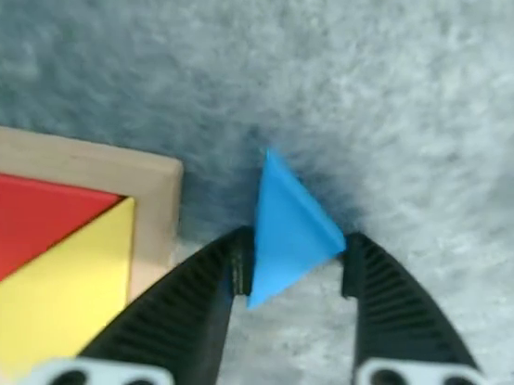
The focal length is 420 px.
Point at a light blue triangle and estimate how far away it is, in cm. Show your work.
Location: (288, 217)
Endpoints: (254, 228), (343, 236)
Span in pixels = √((343 − 254)² + (236 − 228)²) = 89 px
Physical span ≈ 2.5 cm
Distance = focal length × physical span / span in pixels = 420 × 2.5 / 89 = 11.8 cm
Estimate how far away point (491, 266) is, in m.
0.12
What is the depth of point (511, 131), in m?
0.11
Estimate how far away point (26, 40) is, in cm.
10.2
